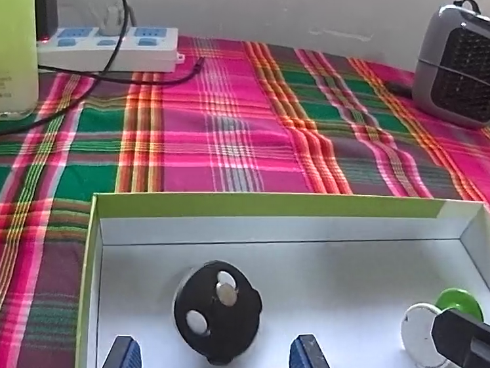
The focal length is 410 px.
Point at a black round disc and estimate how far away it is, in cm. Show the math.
Location: (218, 313)
Opposite edges: (187, 281), (250, 344)
Size in pixels = √((250 - 187)² + (344 - 281)²) = 89 px
True size ≈ 3.9 cm
Depth = focal length × true size / size in pixels = 410 × 3.9 / 89 = 18.0 cm
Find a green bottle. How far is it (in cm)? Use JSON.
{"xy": [5, 53], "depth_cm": 24.9}
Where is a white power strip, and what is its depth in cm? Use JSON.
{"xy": [105, 46], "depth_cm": 34.8}
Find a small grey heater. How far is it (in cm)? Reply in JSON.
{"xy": [464, 63], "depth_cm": 34.1}
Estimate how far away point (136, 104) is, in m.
0.317
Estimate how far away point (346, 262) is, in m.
0.220
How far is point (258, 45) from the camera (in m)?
0.460
